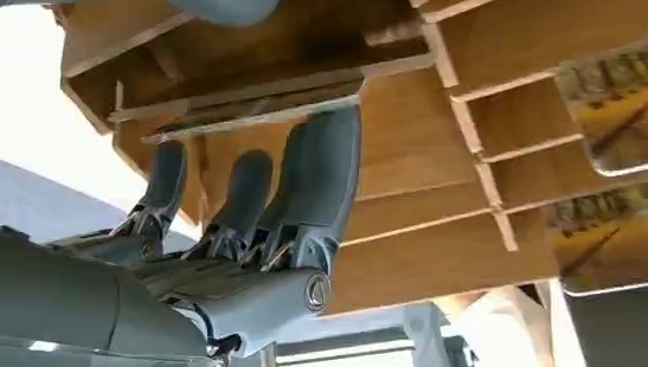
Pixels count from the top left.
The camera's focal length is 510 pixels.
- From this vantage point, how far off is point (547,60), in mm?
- approximately 140 mm
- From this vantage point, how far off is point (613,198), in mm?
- approximately 170 mm
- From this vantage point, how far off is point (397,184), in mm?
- approximately 183 mm
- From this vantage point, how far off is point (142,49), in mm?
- approximately 191 mm
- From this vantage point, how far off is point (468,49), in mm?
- approximately 151 mm
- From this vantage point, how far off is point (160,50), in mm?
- approximately 197 mm
